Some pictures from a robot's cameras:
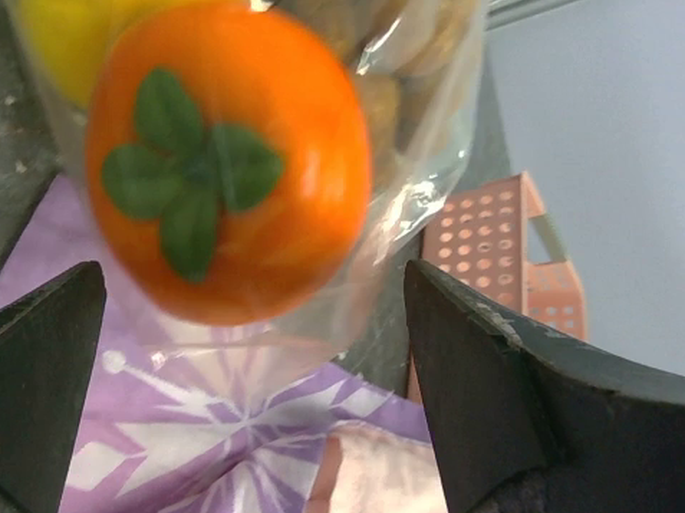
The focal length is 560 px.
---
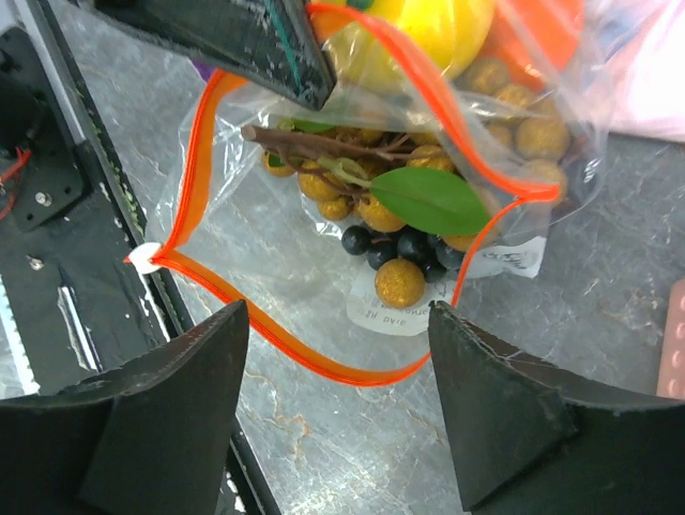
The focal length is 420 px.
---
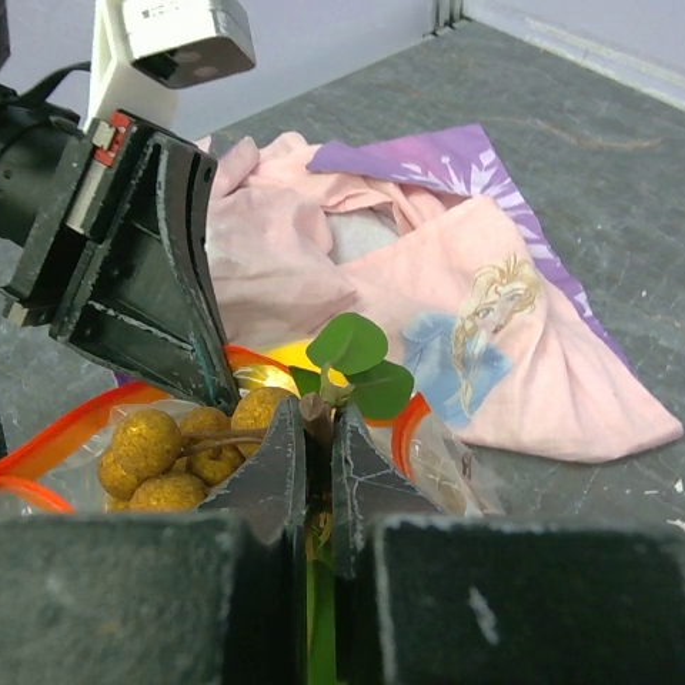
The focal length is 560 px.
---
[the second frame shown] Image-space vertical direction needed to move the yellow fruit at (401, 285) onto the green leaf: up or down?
up

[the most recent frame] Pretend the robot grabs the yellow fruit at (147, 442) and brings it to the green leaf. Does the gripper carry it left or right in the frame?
right

